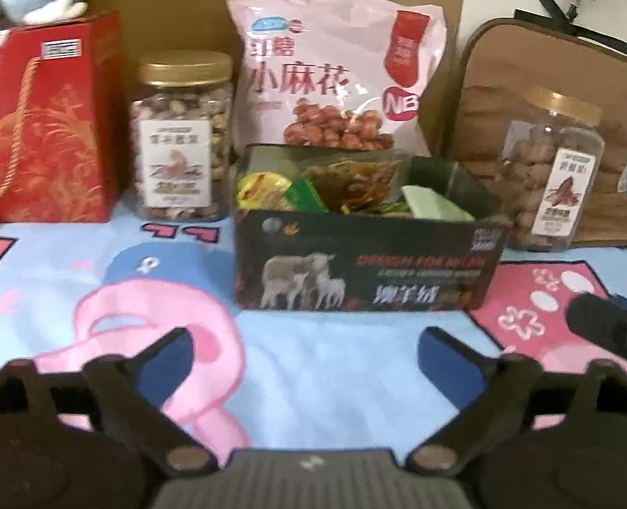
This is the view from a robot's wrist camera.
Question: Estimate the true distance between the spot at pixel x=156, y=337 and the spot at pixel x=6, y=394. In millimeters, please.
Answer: 205mm.

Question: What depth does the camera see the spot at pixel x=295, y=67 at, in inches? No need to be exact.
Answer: 14in.

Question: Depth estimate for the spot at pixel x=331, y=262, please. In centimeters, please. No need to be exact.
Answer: 29cm.

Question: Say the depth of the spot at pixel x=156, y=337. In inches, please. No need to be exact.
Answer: 11in.

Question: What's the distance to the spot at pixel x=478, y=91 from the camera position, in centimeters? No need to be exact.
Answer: 46cm.

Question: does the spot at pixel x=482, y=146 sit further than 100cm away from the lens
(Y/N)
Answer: N.

